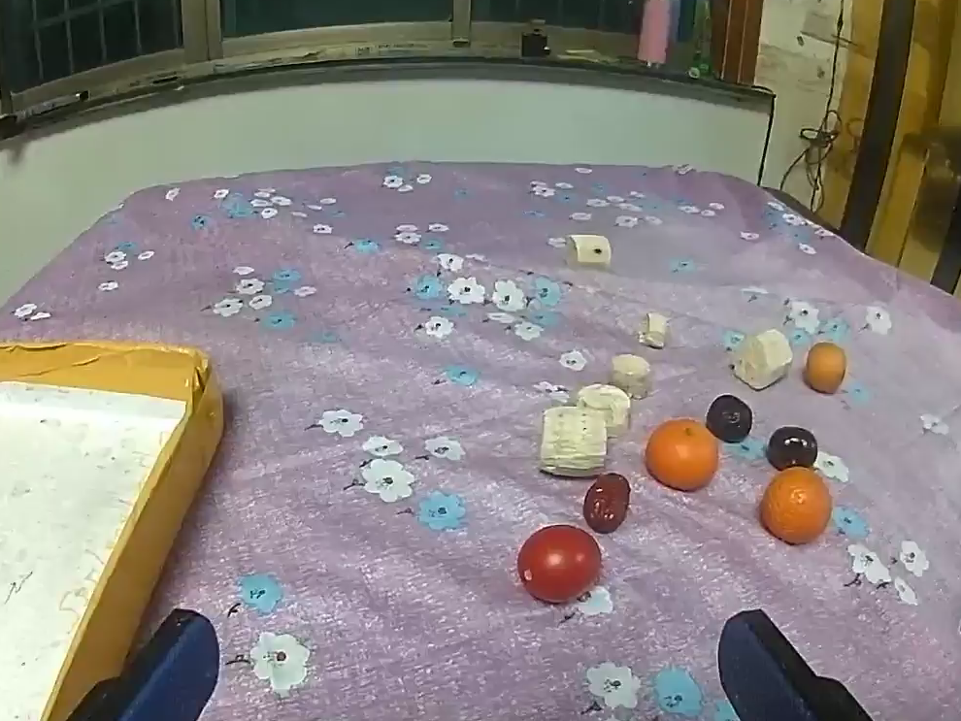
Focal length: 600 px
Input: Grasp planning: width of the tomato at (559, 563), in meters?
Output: 0.031
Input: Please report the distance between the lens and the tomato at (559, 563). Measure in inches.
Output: 8.0
